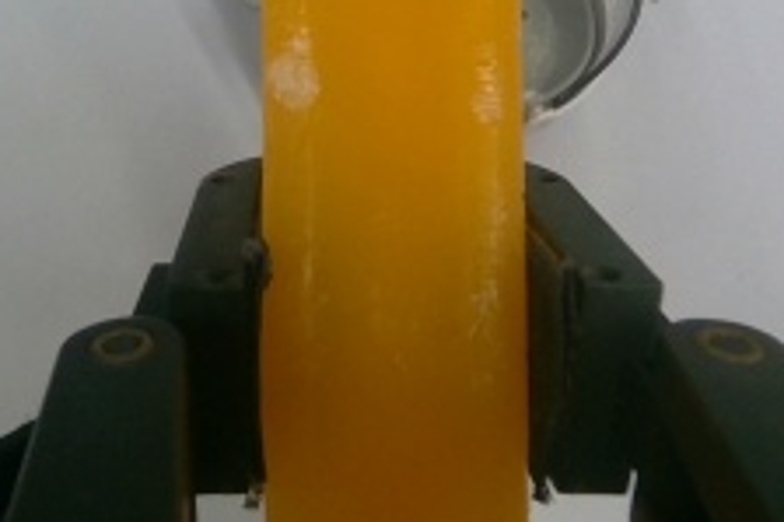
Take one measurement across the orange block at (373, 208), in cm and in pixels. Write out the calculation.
Real size ≈ 2.9 cm
Endpoints: (265, 210), (524, 207)
Apparent size = √((524 − 265)² + (210 − 207)²) = 259 px
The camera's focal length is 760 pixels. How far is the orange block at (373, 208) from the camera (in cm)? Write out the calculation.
Depth = focal length × real size / apparent size = 760 × 2.9 / 259 = 8.5 cm
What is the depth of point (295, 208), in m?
0.08
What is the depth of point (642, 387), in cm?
7.5
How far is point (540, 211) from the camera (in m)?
0.09
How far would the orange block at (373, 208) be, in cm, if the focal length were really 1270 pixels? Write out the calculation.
Depth = focal length × real size / apparent size = 1270 × 2.9 / 259 = 14.2 cm
